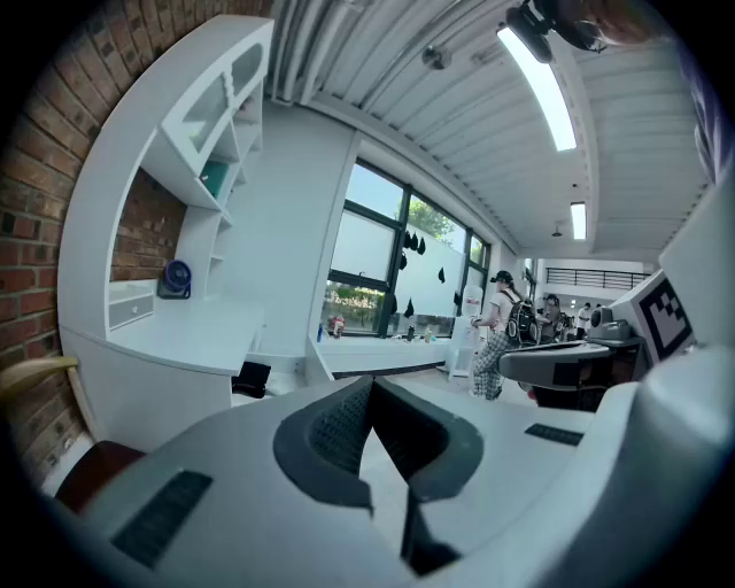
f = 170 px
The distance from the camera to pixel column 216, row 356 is 0.313 metres.
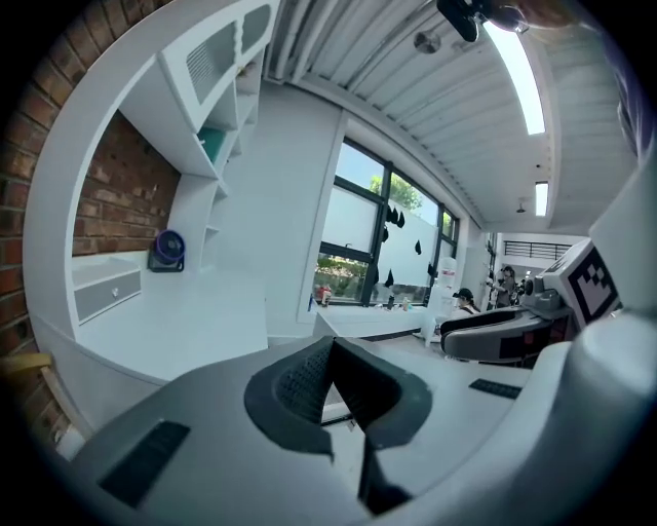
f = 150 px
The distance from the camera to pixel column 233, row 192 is 0.941 metres.
